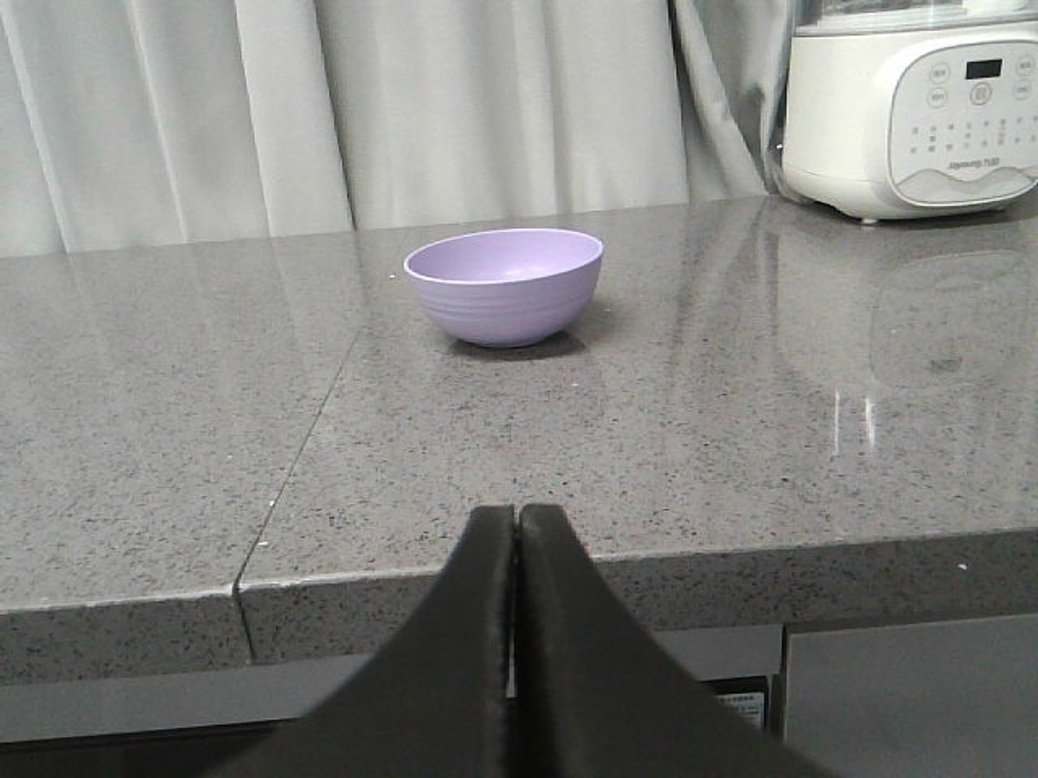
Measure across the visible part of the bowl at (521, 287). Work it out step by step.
Physical size ≈ 11.2 cm
Endpoints: (416, 287), (594, 287)
Apparent size = 594 − 416 = 178 px
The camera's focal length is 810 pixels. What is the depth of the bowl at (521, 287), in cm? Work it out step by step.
Depth = focal length × physical size ÷ apparent size = 810 × 11.2 ÷ 178 = 51.0 cm
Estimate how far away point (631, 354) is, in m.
0.511
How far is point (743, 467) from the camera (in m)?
0.374
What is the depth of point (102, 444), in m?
0.451
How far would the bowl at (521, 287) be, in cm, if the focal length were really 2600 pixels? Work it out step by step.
Depth = focal length × physical size ÷ apparent size = 2600 × 11.2 ÷ 178 = 163.6 cm
